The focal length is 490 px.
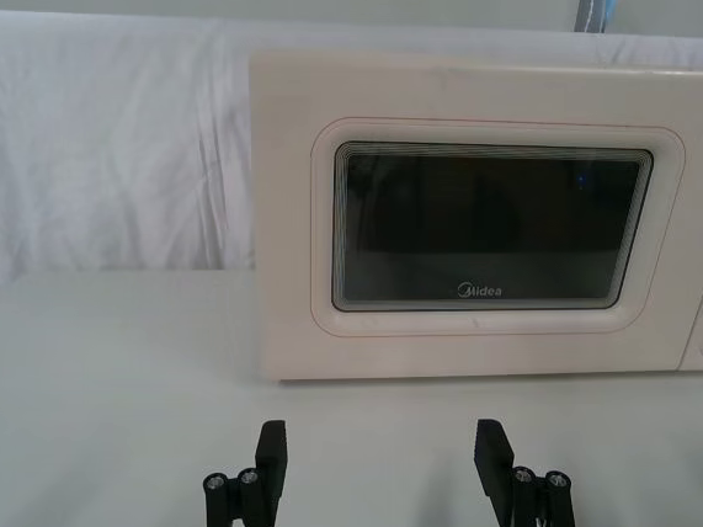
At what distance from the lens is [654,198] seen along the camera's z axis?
357mm

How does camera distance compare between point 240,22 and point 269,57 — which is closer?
point 269,57

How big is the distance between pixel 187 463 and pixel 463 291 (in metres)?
0.238

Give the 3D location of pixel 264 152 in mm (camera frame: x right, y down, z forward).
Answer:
(-56, -72, 316)

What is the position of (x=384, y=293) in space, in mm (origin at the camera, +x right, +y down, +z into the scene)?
(26, 23, 376)

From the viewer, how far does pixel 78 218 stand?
26.37 inches

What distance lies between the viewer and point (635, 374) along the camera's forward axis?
433mm

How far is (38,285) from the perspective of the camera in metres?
0.580

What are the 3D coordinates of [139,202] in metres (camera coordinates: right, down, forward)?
(-0.290, -0.083, 0.669)

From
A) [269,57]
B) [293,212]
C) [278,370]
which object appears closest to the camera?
[269,57]

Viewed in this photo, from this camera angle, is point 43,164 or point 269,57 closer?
point 269,57

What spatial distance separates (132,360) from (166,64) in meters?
0.377

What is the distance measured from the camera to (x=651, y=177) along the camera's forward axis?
1.148ft

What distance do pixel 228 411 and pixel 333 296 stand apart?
12.6cm

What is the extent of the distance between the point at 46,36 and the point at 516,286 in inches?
24.26

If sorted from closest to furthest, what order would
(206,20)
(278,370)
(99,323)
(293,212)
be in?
(293,212) → (278,370) → (99,323) → (206,20)

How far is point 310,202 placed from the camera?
0.333m

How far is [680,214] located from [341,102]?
26.6cm

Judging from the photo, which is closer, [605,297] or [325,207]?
[325,207]

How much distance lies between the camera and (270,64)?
0.968 ft

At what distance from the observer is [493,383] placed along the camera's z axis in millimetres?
419

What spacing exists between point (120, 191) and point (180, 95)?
0.509ft

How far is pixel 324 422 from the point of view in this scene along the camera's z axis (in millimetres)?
373
